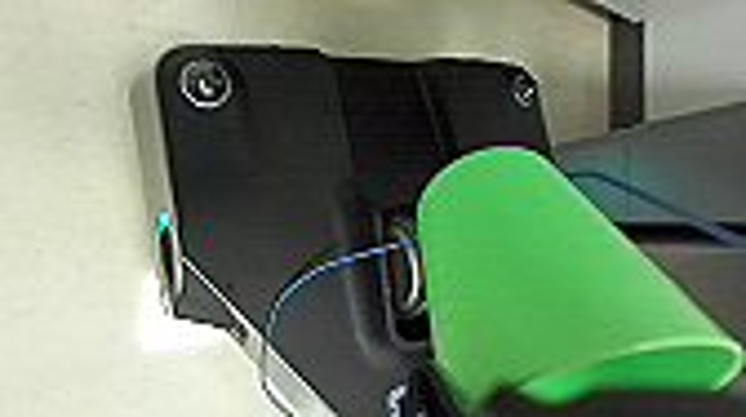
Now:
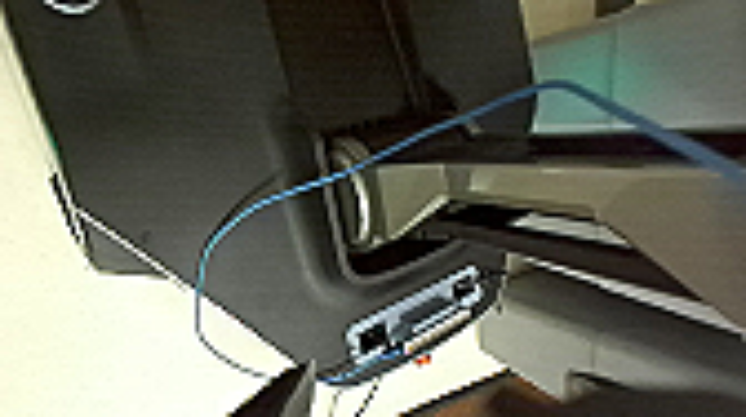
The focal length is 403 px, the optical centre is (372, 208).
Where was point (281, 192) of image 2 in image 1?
[342, 258]
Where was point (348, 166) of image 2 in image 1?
[403, 237]
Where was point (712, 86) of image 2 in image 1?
[721, 192]
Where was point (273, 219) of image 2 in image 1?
[333, 282]
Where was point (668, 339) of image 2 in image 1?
out of view
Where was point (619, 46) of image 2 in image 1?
[634, 154]
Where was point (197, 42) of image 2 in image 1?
[289, 134]
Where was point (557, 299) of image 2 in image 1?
hidden
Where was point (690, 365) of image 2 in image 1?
out of view
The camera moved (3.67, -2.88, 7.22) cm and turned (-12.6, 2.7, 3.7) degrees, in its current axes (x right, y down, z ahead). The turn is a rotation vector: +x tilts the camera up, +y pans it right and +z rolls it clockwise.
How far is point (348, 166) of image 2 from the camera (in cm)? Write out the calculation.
Same point in image 1: (403, 237)
Lens distortion: small
With the camera's turn undone = (403, 237) rotated by (12.6, -2.7, -3.7) degrees = (383, 147)
Shift in x = 383 - 348 = 35 px
Pixels from centre = 383 - 372 = 11 px
Depth = (focal length * move right - pixels from centre * move ahead) / shift = (403 * 3.67 - 11 * 7.22) / 35 = (1479.01 - 79.42) / 35 = 1399.59 / 35 = 40.0 cm
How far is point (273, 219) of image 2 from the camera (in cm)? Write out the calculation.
Same point in image 1: (333, 282)
Lens distortion: small
With the camera's turn undone = (333, 282) rotated by (12.6, -2.7, -3.7) degrees = (316, 196)
Shift in x = 316 - 273 = 43 px
Pixels from centre = 316 - 372 = -56 px
Depth = (focal length * move right - pixels from centre * move ahead) / shift = (403 * 3.67 - (-56) * 7.22) / 43 = (1479.01 - (-404.32)) / 43 = 1883.33 / 43 = 43.8 cm
